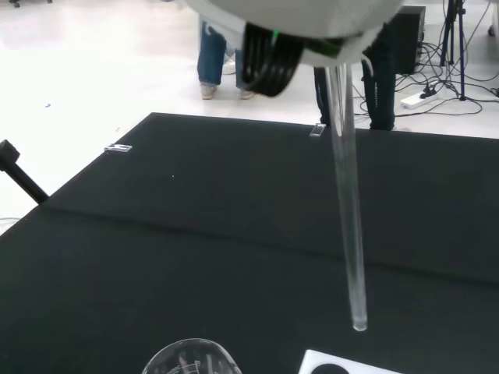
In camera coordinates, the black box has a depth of 280.8 cm.
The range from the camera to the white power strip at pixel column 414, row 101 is 264.2 cm.
